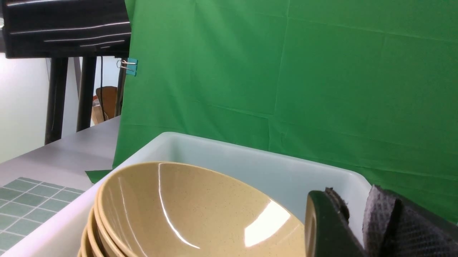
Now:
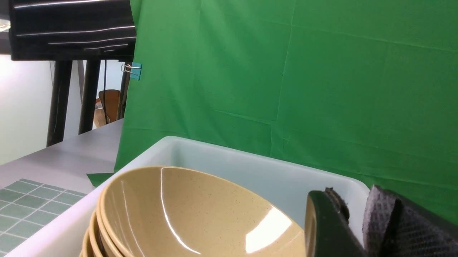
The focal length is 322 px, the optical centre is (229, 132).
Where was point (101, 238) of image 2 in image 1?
[100, 235]
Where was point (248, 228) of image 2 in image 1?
[247, 222]
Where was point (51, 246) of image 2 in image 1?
[49, 243]
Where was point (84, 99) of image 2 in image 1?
[81, 96]
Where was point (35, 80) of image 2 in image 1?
[31, 78]
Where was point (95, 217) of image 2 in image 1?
[93, 214]
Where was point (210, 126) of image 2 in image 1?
[208, 121]
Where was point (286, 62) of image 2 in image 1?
[283, 55]
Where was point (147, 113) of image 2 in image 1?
[145, 109]
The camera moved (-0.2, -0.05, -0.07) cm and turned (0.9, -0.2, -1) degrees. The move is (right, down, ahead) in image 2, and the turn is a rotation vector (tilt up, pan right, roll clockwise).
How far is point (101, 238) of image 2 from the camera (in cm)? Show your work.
Same point in image 1: (100, 235)
Lens distortion: small
Corrected for the turn = (100, 235) rotated by (-0.9, 0.2, 1) degrees = (99, 238)
Disparity in x = 99 - 101 = -2 px, too small to triangulate
Depth by eye ≈ 25.8 cm
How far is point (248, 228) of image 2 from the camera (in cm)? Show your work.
Same point in image 1: (247, 222)
Lens distortion: small
Corrected for the turn = (247, 222) rotated by (-0.9, 0.2, 1) degrees = (247, 228)
Disparity in x = 247 - 248 = -1 px, too small to triangulate
Depth by eye ≈ 40.2 cm
